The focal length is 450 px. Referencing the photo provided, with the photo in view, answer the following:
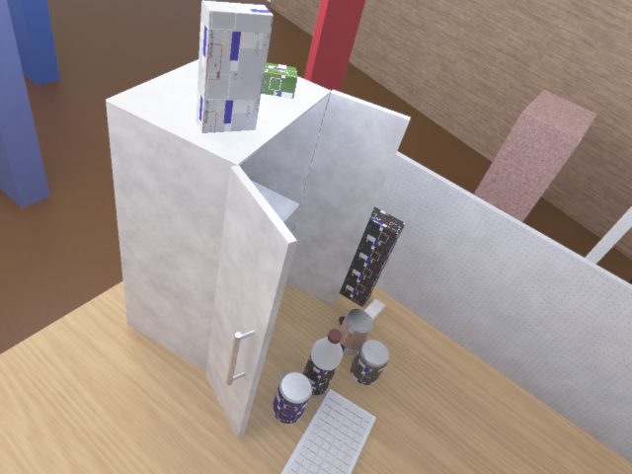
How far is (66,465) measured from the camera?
882 mm

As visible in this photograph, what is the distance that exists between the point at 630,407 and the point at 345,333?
2.881ft

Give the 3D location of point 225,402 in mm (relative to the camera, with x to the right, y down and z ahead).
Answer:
(-199, 364, 995)

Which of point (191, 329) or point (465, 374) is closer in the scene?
point (191, 329)

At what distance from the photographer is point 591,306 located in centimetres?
123.7

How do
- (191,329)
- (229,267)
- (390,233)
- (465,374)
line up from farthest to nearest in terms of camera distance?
(465,374) > (390,233) > (191,329) > (229,267)

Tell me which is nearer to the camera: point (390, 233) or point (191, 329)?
point (191, 329)

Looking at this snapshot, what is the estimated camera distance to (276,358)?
3.788 feet

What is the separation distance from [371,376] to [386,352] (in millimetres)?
72

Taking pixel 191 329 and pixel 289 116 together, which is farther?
pixel 191 329

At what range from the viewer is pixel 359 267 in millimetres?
1263

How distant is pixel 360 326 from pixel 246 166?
19.61 inches

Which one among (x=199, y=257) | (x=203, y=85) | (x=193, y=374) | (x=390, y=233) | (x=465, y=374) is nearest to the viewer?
(x=203, y=85)

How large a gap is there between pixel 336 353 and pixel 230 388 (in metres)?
0.236

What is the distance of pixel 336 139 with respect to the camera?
99.4 centimetres

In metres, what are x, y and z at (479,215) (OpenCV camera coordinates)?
(0.473, -0.061, 1.308)

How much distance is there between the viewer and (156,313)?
103.4cm

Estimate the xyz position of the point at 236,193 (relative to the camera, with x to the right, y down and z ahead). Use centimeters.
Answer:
(-11.9, -6.6, 67.6)

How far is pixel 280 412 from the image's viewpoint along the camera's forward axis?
1011mm

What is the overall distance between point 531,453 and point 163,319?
3.141ft

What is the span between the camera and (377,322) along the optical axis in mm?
1316

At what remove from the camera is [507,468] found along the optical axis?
1083 millimetres

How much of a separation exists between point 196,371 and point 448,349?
2.316ft
